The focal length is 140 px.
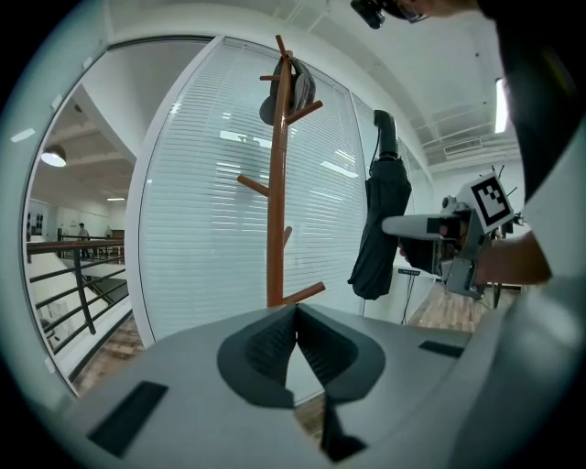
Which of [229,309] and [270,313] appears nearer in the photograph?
[270,313]

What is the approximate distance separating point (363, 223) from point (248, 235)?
0.630 meters

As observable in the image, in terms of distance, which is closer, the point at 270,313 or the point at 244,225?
the point at 270,313

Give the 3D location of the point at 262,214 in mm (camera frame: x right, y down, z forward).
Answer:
(-113, -71, 485)

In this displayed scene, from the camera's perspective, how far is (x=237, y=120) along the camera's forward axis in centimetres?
43.2

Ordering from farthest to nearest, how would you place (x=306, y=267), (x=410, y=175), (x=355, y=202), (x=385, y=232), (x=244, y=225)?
(x=410, y=175) → (x=355, y=202) → (x=306, y=267) → (x=244, y=225) → (x=385, y=232)

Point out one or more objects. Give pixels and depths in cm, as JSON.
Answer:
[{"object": "umbrella", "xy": [376, 226], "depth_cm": 18.5}, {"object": "stand", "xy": [277, 192], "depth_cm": 24.4}]

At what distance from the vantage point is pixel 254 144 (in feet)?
1.532

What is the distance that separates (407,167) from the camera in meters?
1.237

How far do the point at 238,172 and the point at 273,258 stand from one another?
36.6cm

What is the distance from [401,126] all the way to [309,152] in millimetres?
1906

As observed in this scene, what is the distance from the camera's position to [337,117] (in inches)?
27.61

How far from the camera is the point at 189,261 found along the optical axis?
367 mm

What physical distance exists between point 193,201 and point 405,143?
7.312 feet

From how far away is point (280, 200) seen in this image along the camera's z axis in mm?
244

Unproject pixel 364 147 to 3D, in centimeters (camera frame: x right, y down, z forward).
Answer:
(49.4, -60.6, 80.9)

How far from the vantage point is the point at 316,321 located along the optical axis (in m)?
0.082

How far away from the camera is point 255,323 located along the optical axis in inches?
2.87
